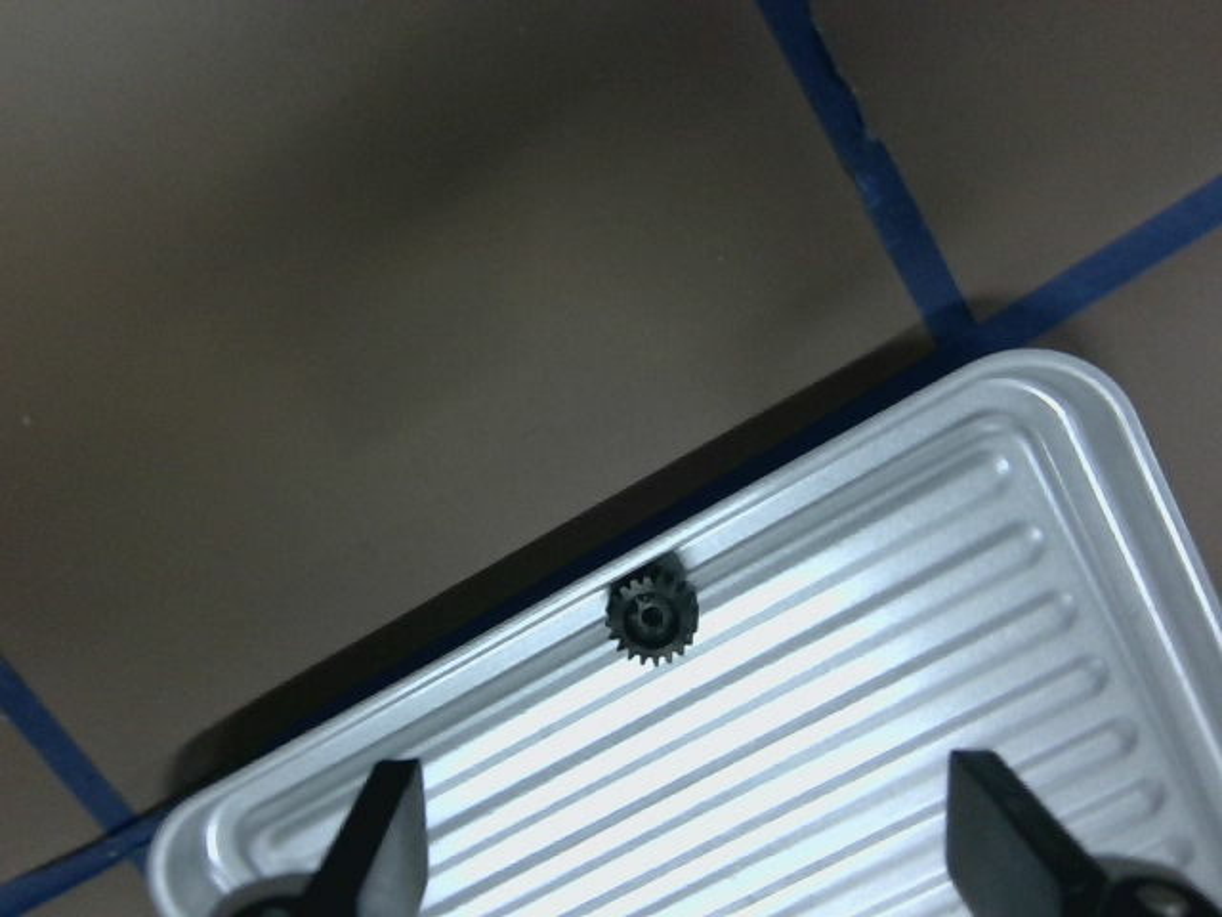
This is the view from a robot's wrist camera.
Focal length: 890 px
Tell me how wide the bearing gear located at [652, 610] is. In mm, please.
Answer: Around 21 mm
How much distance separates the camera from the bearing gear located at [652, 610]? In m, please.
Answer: Around 0.210 m
